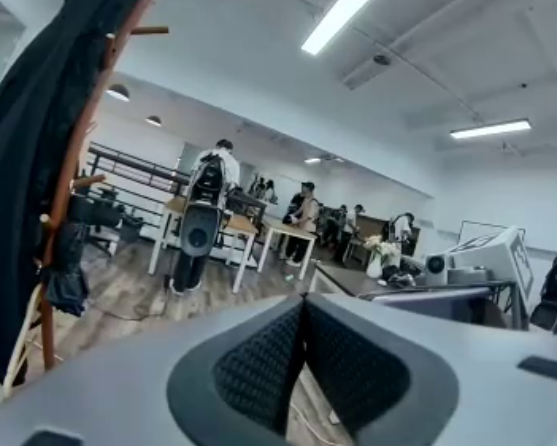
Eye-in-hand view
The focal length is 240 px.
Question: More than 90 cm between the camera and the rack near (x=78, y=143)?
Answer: No

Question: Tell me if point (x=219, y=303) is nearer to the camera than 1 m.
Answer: No

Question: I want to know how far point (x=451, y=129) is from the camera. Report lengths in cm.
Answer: 353.8 cm

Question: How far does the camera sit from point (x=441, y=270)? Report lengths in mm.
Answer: 200 mm

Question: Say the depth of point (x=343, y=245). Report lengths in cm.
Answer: 490.8 cm

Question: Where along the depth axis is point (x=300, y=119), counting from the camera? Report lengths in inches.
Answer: 139.4 in

